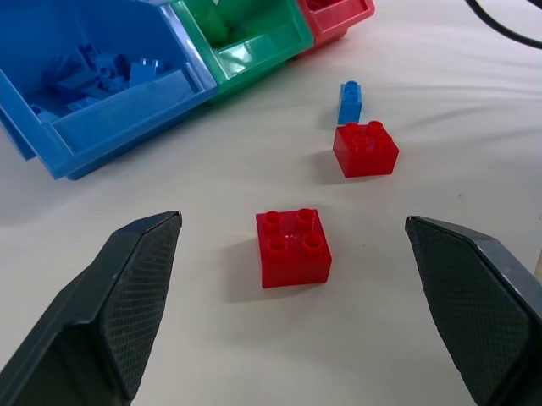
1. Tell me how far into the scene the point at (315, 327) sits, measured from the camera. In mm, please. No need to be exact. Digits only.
144
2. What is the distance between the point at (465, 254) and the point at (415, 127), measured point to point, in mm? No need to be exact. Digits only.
202
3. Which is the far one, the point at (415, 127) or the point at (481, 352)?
point at (415, 127)
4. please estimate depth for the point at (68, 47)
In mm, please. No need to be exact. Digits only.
270
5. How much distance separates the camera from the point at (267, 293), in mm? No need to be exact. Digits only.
158
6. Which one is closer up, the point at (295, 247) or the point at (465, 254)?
point at (465, 254)
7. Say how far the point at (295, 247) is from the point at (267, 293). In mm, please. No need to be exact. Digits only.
26
